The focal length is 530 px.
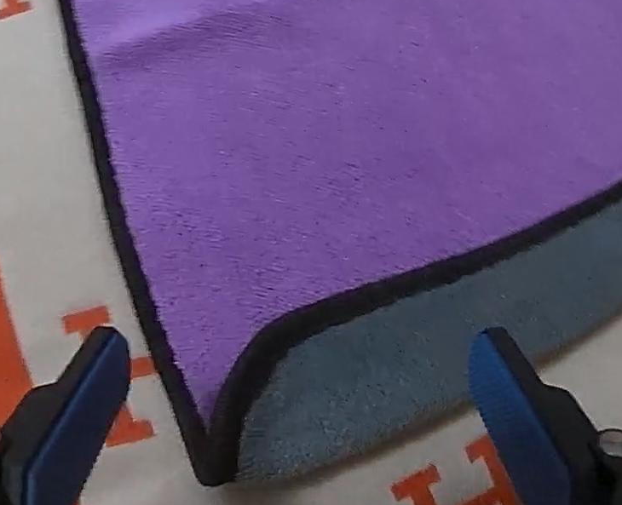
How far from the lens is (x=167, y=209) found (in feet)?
0.54

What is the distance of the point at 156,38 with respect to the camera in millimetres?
176

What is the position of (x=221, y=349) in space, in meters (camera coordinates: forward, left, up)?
(0.159, 0.027, -0.030)

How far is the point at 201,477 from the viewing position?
0.14 meters

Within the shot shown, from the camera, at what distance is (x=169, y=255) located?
0.16 meters

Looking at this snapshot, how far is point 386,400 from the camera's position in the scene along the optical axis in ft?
0.49

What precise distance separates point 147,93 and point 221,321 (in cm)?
8.3

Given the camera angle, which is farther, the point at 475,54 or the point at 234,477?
the point at 475,54

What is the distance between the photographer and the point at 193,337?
159 mm

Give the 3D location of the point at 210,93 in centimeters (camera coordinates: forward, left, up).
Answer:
(17.6, 3.5, 5.5)

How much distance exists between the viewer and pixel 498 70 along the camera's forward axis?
0.636ft

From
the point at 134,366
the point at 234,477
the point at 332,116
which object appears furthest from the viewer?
the point at 332,116

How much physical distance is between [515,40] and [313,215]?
4.71 inches

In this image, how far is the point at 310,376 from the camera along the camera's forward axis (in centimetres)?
14.7

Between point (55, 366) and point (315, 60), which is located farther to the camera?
point (315, 60)

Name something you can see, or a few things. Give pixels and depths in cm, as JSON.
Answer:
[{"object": "towel", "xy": [365, 31], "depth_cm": 18.9}]

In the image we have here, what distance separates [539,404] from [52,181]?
0.16m

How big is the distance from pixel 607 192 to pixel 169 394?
0.581 ft
